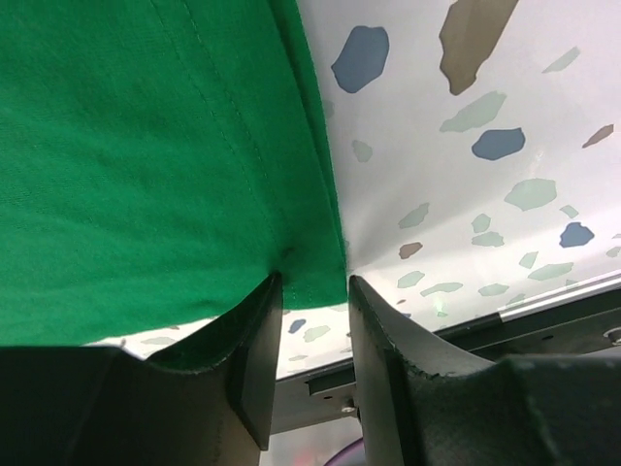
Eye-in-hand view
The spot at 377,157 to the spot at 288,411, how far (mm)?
about 254 mm
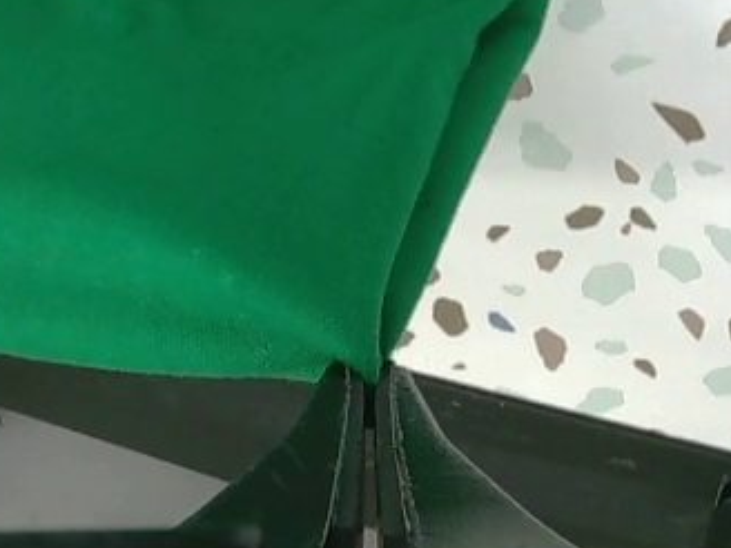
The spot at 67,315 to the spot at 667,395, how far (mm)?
about 231 mm
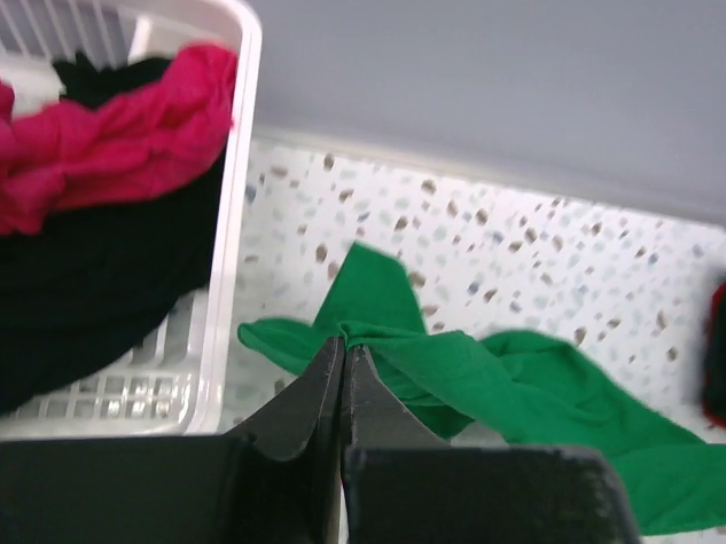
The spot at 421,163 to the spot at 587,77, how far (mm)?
about 207 mm
